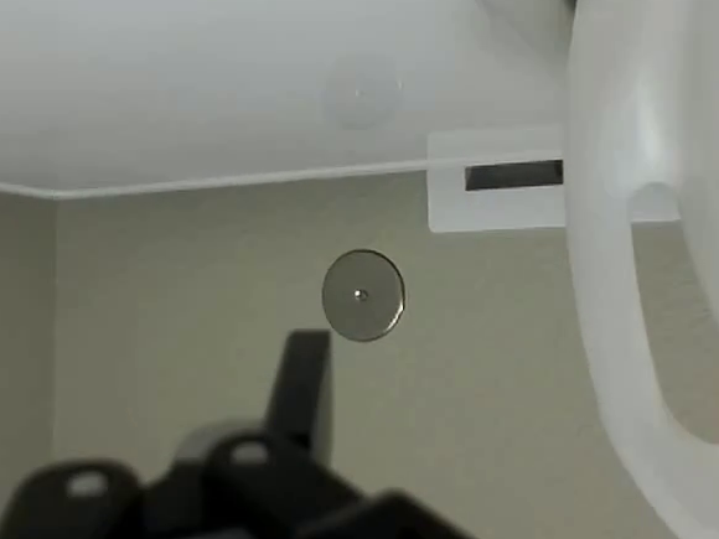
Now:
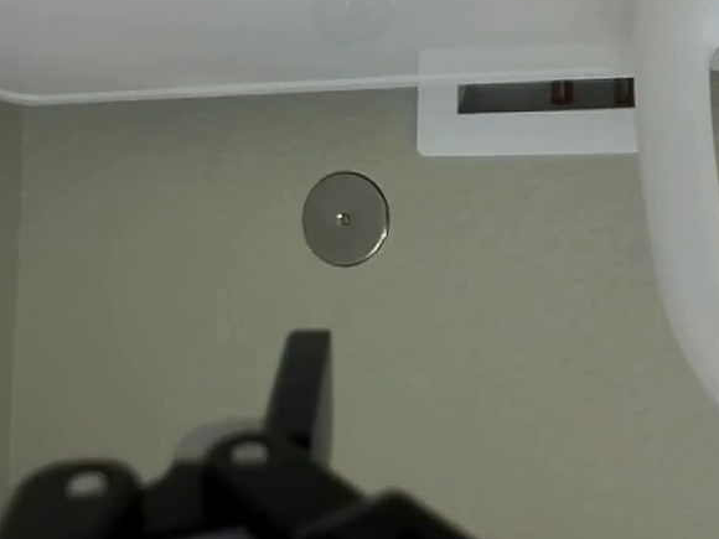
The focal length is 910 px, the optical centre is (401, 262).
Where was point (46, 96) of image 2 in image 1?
[76, 190]
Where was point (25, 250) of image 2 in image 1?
[61, 335]
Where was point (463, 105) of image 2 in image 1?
[470, 183]
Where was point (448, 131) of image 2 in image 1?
[456, 209]
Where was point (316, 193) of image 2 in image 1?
[335, 271]
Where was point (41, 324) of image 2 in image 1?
[78, 405]
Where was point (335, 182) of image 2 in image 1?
[352, 260]
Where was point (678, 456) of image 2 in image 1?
hidden
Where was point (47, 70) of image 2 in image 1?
[74, 170]
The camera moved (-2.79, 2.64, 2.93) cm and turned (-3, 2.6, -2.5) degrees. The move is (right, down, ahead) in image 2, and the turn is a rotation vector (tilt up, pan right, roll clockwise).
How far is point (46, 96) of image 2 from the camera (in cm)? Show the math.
In image 1: (76, 190)
Lens distortion: small
Without the rotation = (76, 190) rotated by (3, -2.6, 2.5) degrees = (31, 125)
Shift in y = 125 - 96 = 29 px
Pixels from centre = 125 - 262 = -137 px
Depth = (focal length · move down - pixels from centre · move ahead) / shift = (910 · 2.64 - (-137) · 2.93) / 29 = (2402.4 - (-401.41)) / 29 = 2803.81 / 29 = 96.7 cm
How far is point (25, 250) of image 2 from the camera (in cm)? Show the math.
In image 1: (61, 335)
Lens distortion: small
Without the rotation = (61, 335) rotated by (3, -2.6, 2.5) degrees = (12, 272)
Shift in y = 272 - 250 = 22 px
Pixels from centre = 272 - 262 = 10 px
Depth = (focal length · move down - pixels from centre · move ahead) / shift = (910 · 2.64 - 10 · 2.93) / 22 = (2402.4 - 29.3) / 22 = 2373.1 / 22 = 107.9 cm
